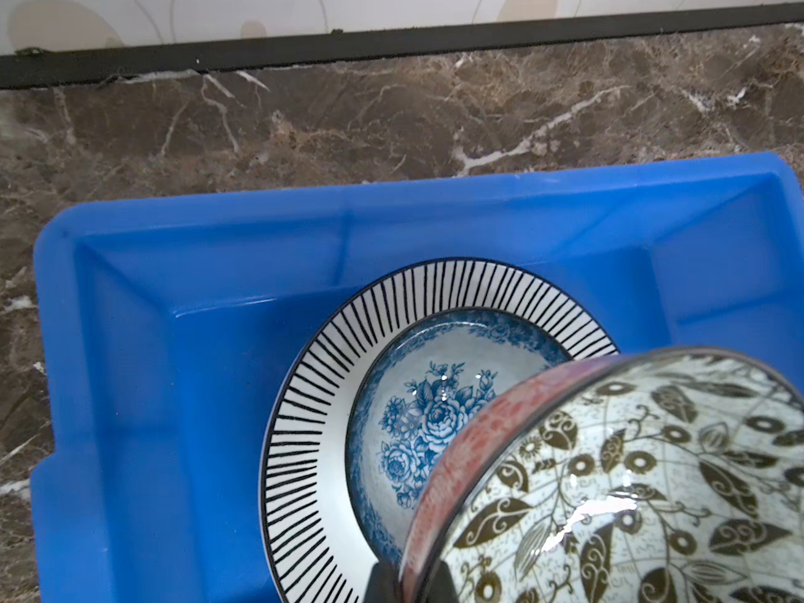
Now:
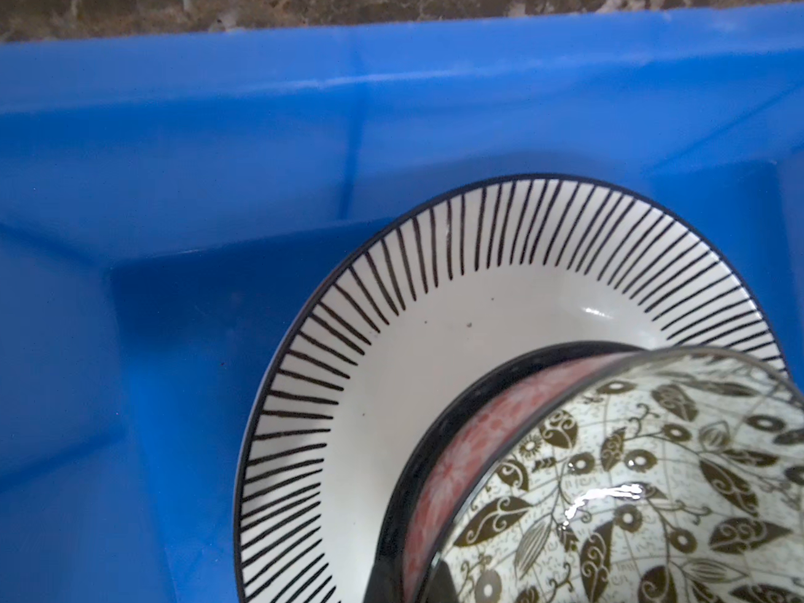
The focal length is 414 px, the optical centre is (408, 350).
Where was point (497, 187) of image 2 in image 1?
[433, 265]
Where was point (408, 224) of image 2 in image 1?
[377, 286]
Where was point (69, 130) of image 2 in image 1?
[195, 235]
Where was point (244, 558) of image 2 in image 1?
[267, 498]
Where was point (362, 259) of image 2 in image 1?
[349, 307]
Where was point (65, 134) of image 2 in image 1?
[192, 236]
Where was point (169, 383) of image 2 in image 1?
[208, 397]
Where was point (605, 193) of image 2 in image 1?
[504, 269]
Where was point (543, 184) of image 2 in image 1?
[463, 263]
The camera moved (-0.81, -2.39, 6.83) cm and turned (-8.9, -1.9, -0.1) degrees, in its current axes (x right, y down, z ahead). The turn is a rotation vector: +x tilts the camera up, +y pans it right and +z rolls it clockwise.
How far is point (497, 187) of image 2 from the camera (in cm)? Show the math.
Match in image 1: (433, 265)
Lens distortion: small, but non-square pixels can throw off triangulation
Estimated depth ≈ 12.8 cm
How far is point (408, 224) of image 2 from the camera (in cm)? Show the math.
Match in image 1: (377, 286)
Lens distortion: small, but non-square pixels can throw off triangulation
Estimated depth ≈ 12.2 cm
